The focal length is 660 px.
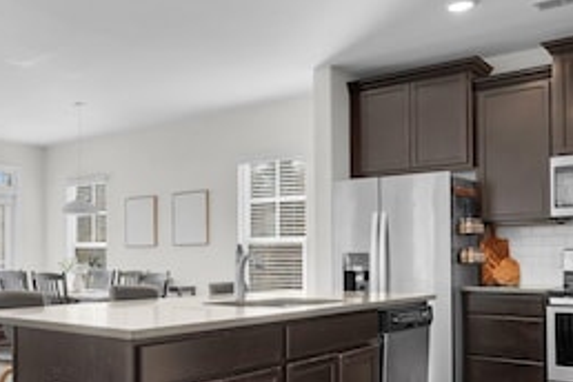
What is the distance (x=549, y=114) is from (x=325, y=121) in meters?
1.60

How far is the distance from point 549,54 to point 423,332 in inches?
103

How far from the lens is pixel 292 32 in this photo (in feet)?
16.5

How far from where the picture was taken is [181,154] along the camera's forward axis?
7.92 meters

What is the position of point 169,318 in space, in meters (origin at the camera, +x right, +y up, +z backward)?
(-0.42, -0.46, -2.32)

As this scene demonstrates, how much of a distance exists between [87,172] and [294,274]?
3390 millimetres

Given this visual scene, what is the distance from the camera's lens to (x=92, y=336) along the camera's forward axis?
6.77 feet

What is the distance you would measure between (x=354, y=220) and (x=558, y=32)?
1904 mm

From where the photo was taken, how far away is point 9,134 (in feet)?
27.0

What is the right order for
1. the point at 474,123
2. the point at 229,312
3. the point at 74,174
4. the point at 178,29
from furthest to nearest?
1. the point at 74,174
2. the point at 474,123
3. the point at 178,29
4. the point at 229,312

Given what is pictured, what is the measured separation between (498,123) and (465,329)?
158 cm

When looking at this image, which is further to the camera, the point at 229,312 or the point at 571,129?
the point at 571,129

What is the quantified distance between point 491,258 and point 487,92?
129cm

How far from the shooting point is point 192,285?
25.0 ft

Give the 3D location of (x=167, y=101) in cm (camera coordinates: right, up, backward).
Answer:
(-126, 93, -693)

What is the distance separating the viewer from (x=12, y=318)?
2.24m

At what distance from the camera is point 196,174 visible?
7.77 metres

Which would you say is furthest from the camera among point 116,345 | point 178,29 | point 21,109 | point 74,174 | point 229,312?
point 74,174

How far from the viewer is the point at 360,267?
551 cm

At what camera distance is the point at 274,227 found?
7246mm

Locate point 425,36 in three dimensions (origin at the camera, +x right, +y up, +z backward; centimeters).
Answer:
(93, 109, -530)

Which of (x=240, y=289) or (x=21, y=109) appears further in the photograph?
(x=21, y=109)

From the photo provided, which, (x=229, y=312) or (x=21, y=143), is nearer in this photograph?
(x=229, y=312)
